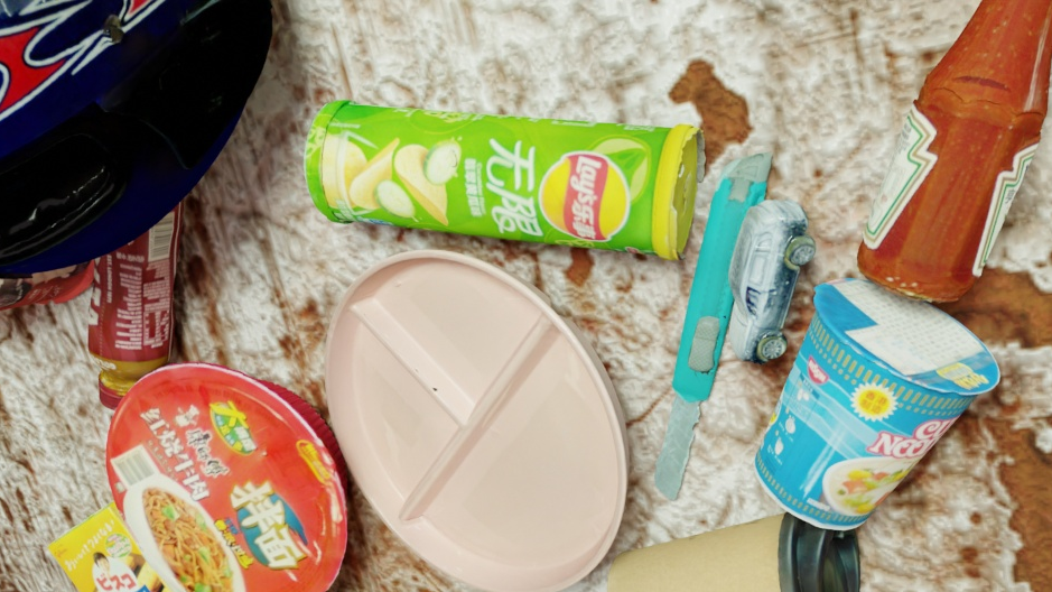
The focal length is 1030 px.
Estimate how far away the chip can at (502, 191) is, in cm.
57.5
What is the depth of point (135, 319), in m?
0.674
